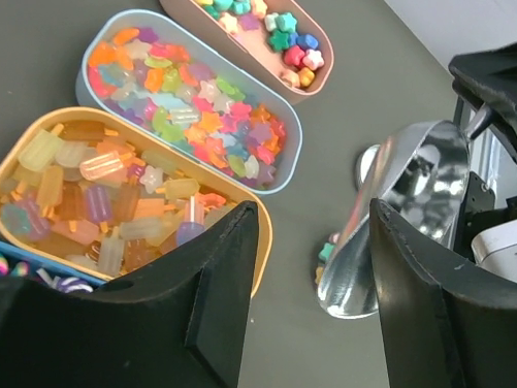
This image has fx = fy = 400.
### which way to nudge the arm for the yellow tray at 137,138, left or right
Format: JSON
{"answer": "left"}

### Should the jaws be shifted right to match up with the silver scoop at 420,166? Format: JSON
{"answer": true}

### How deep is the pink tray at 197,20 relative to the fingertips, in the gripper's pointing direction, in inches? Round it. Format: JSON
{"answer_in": 10}

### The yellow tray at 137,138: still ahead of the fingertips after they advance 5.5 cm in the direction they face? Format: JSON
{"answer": true}

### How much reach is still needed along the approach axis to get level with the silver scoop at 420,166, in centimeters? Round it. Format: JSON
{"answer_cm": 4}

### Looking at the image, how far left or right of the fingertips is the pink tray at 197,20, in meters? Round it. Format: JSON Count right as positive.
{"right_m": -0.11}

